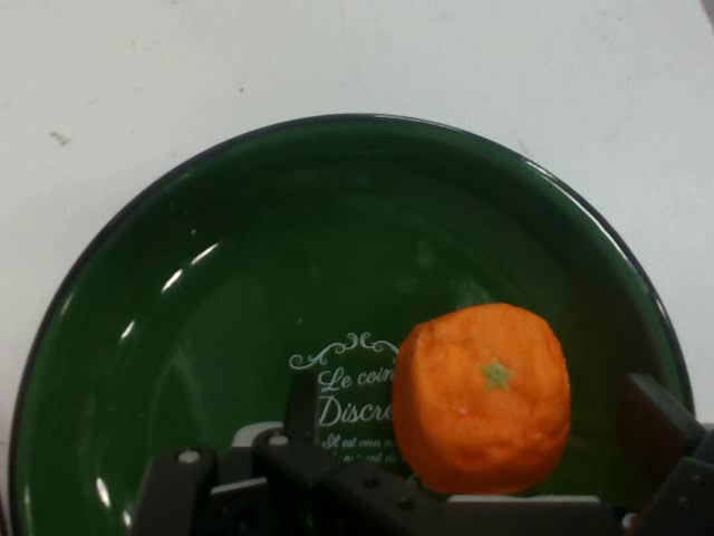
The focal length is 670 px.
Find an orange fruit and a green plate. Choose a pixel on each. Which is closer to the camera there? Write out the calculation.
Orange fruit: pixel (482, 395), depth ≈ 21.3 cm
Green plate: pixel (223, 336), depth ≈ 26.3 cm
Comparison: 21.3 < 26.3
Answer: orange fruit
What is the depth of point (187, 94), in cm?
30.4
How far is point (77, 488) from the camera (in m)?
0.234
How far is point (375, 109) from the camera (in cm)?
29.4
